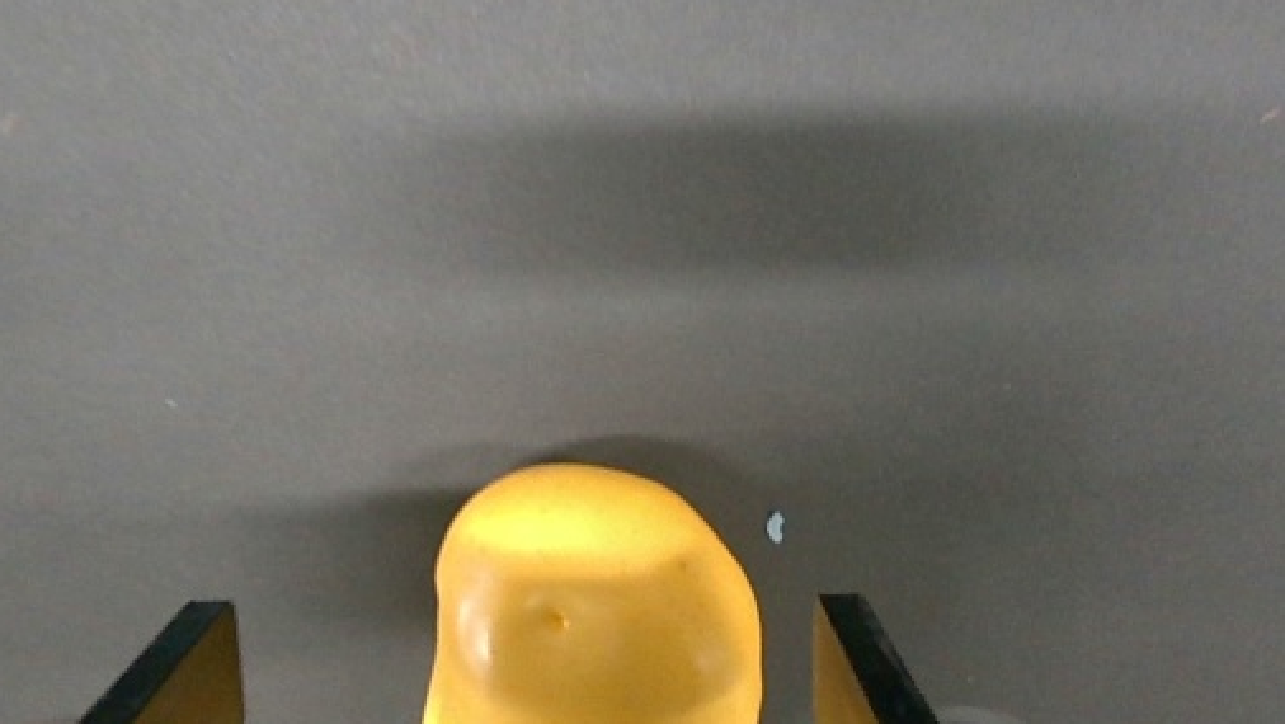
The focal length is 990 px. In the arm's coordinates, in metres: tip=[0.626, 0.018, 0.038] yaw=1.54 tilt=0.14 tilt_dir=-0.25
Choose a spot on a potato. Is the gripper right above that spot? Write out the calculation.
Potato: pixel (590, 674)
Going straight down, the gripper lands at: (530, 662)
Gap right in the image ≈ 0.010 m
Gap up in the image ≈ 0.000 m
Image right, in the arm's axes = (cos(yaw), sin(yaw)) = (cos(1.54), sin(1.54)) = (0.031, 1.000)
Image up, in the arm's axes = (-sin(yaw), cos(yaw)) = (-1.000, 0.031)
Move = gap right * image right + gap up * image up = 0.010 * (0.031, 1.000) + 0.000 * (-1.000, 0.031) = (0.000, 0.010) m
New position = tip + move = (0.626, 0.018) + (0.000, 0.010) = (0.626, 0.028) m
Length of the move = sqrt(0.000^2 + 0.010^2) = 0.010 m
Lined up (within 0.02 m)? 0.010 < 0.02, so yes
